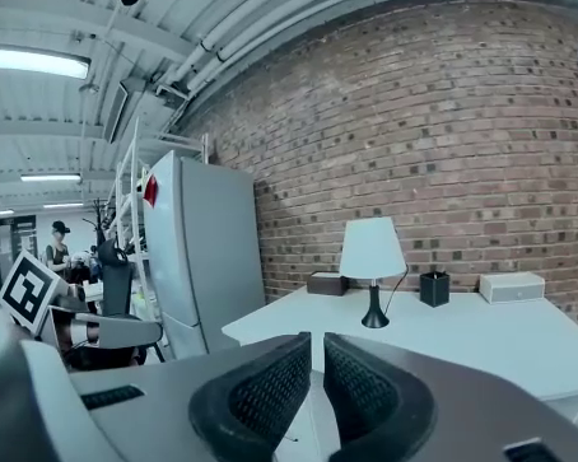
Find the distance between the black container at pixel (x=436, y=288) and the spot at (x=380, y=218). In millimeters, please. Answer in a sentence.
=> The direct distance between the black container at pixel (x=436, y=288) and the spot at (x=380, y=218) works out to 385mm.
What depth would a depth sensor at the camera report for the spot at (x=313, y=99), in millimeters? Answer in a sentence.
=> Along the camera's viewing axis, the spot at (x=313, y=99) is 1055mm out.
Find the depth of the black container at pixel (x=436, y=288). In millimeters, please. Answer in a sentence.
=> The depth at the black container at pixel (x=436, y=288) is 579mm.
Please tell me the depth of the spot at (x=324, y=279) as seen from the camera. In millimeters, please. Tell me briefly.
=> The depth at the spot at (x=324, y=279) is 942mm.
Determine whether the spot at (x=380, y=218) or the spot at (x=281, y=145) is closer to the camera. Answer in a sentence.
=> Weighing the spot at (x=380, y=218) against the spot at (x=281, y=145) for camera distance, the nearer is the spot at (x=380, y=218).
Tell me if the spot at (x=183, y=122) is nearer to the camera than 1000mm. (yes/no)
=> no
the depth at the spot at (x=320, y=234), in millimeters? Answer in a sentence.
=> Relative to the camera, the spot at (x=320, y=234) sits at a depth of 1082mm.
